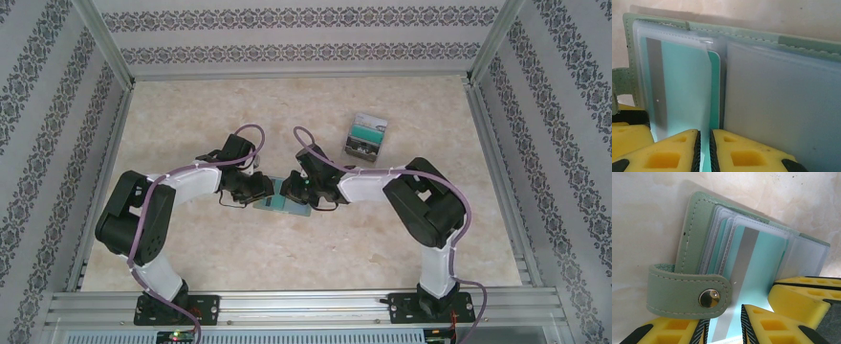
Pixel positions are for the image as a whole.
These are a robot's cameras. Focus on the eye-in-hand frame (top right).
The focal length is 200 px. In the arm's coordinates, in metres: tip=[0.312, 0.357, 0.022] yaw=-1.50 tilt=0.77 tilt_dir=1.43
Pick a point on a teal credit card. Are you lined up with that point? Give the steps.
Teal credit card: pixel (716, 87)
Where the gripper would land, going straight down: (711, 135)
Error right in the picture ≈ 0.003 m
Error up in the picture ≈ 0.026 m
Picture right, in the arm's axes = (cos(yaw), sin(yaw)) = (cos(-1.50), sin(-1.50)) = (0.071, -0.997)
Picture up, in the arm's axes = (-sin(yaw), cos(yaw)) = (0.997, 0.071)
Move = error right × picture right + error up × picture up = 0.003 × (0.071, -0.997) + 0.026 × (0.997, 0.071) = (0.026, -0.001) m
New position = tip + move = (0.312, 0.357) + (0.026, -0.001) = (0.338, 0.356) m
Distance to move = √(0.026² + (-0.001)²) = 0.026 m
Lined up (within 0.02 m)? 0.026 ≥ 0.02, so no
